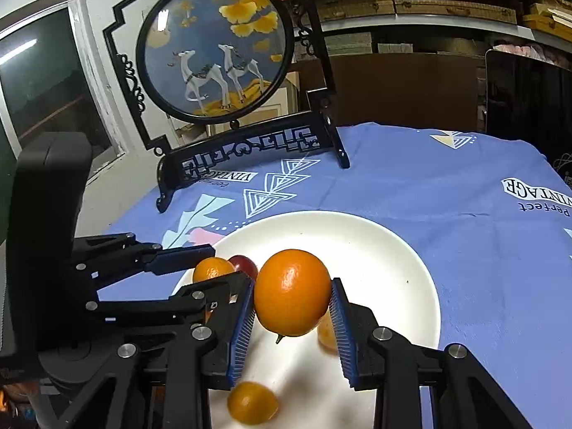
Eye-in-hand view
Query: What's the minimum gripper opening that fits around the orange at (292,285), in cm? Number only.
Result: 3.2
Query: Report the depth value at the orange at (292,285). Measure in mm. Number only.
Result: 101
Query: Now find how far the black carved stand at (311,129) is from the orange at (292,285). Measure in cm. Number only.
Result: 43.4
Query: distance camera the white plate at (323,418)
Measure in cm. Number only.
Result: 14.9
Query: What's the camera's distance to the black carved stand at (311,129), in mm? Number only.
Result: 482
